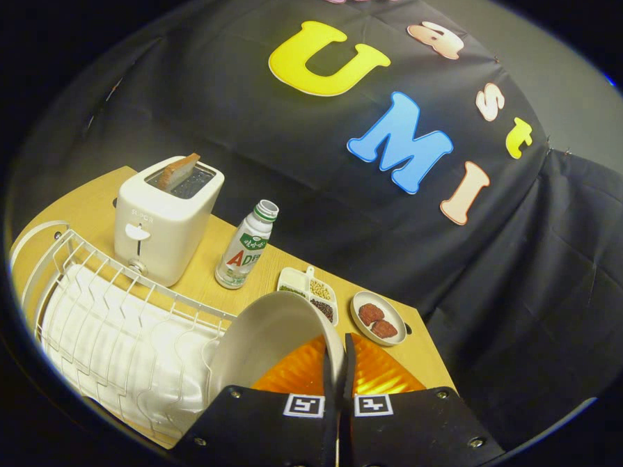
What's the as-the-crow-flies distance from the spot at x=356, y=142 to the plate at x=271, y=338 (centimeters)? Roughly 64.1 cm.
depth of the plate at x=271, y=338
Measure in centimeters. Roughly 19.1 cm.
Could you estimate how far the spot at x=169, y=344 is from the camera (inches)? Roughly 8.7 in.
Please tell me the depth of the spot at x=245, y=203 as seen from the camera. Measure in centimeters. Roughly 67.4 cm.
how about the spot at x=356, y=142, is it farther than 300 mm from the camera Yes.
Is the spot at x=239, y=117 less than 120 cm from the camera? Yes.
